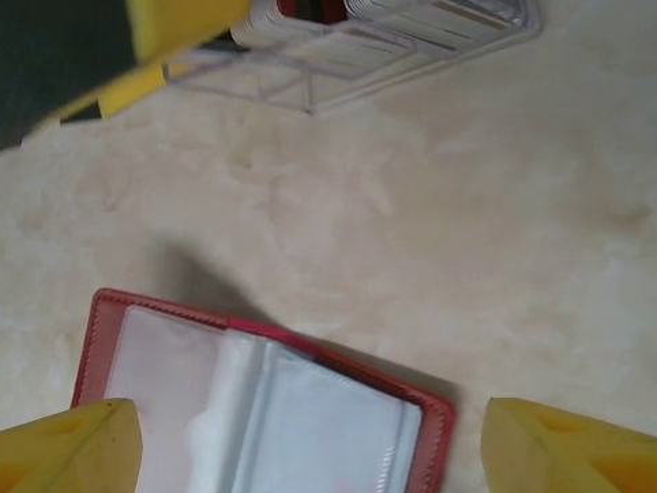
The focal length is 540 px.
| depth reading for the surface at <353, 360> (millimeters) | 214 |
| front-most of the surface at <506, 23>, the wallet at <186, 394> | surface at <506, 23> |
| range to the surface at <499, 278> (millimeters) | 190 |
